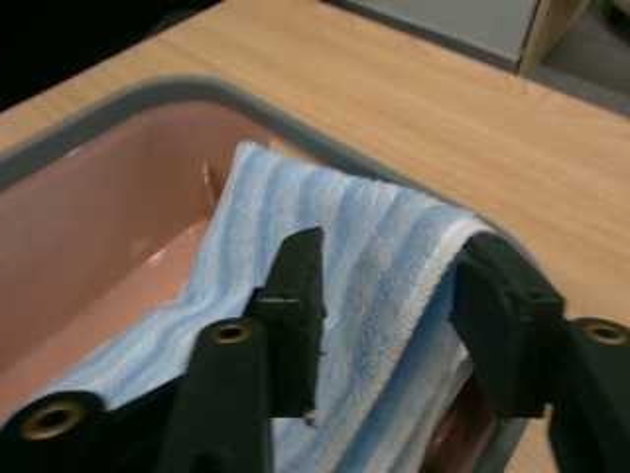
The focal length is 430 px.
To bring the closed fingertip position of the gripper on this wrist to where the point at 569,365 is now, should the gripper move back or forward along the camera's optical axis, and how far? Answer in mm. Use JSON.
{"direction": "back", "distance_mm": 49}

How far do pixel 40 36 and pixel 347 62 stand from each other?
112.2 cm

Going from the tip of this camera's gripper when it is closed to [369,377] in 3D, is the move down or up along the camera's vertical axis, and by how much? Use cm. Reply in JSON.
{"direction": "down", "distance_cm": 3.5}

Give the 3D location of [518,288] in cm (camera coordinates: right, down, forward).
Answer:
(3.6, 0.9, 7.2)

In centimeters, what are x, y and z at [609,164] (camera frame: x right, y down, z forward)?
(19.1, -4.7, 26.0)

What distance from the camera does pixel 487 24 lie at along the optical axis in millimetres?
1202

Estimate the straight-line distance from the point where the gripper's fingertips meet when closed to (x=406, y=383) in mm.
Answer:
40

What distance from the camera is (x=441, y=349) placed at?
10.2 cm

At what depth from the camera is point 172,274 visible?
23.4cm

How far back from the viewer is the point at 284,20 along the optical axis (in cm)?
39.8

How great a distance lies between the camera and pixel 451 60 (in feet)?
1.118

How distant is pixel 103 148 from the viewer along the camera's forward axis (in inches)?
7.50

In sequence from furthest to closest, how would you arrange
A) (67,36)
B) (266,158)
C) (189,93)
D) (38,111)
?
(67,36), (38,111), (189,93), (266,158)

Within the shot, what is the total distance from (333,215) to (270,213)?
37mm

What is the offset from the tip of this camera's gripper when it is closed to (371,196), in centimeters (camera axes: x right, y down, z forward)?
(-0.1, -1.9, 2.3)

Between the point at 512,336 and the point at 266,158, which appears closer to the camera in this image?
the point at 512,336

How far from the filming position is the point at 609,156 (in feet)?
0.867

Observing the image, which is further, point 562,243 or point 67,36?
point 67,36

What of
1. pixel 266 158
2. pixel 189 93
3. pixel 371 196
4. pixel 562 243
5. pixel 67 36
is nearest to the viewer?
pixel 371 196

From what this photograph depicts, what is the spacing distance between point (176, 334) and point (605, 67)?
5.154 feet

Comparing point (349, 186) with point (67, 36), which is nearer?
point (349, 186)

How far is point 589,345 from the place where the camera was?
0.061 meters

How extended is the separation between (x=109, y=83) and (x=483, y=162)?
29.5 centimetres

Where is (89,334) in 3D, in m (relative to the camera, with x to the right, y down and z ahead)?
(-0.109, 0.047, 0.218)

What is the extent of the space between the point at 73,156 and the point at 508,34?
1316 mm

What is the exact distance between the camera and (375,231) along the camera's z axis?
0.132 m

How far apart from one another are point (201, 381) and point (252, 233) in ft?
0.379
